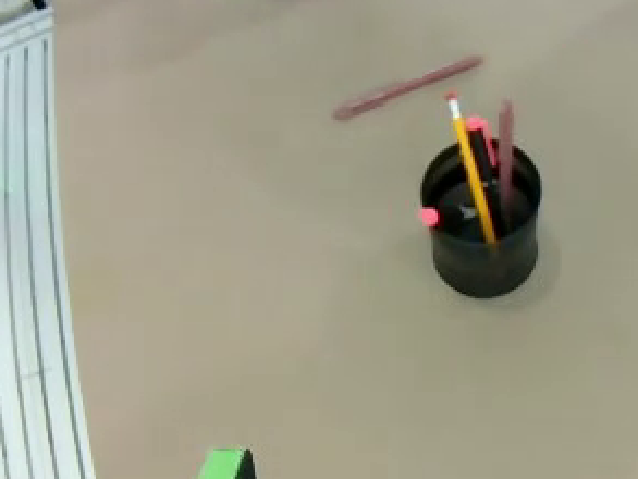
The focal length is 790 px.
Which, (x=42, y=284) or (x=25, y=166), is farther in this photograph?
(x=25, y=166)

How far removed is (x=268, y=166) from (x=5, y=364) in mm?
387

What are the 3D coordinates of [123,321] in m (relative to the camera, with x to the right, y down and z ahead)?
(-0.167, 0.068, 0.655)

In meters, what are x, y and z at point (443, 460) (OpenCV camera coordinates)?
(0.086, 0.158, 0.547)

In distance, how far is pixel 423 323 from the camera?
1.953ft

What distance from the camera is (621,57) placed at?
65.8 cm

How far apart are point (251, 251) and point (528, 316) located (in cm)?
23.1

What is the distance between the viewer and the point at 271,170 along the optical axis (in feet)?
2.25

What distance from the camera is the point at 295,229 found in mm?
655

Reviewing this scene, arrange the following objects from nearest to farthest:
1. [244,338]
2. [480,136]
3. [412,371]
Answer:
1. [480,136]
2. [412,371]
3. [244,338]

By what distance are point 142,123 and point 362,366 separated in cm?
32.4

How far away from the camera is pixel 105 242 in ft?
2.28

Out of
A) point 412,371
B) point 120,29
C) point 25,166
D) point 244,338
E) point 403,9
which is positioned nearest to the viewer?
point 412,371

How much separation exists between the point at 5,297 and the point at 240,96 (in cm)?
36.8

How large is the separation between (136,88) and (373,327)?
0.35 metres

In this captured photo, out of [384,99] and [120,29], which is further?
[120,29]

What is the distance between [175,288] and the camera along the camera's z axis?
0.66m

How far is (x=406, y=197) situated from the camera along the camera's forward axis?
64.5 cm

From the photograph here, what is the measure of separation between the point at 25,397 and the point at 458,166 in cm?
52.9

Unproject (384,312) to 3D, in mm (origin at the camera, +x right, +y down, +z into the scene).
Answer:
(49, 56, 606)

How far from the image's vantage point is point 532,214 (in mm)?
515

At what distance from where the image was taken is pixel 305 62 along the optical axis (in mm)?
730

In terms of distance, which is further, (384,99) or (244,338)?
(384,99)
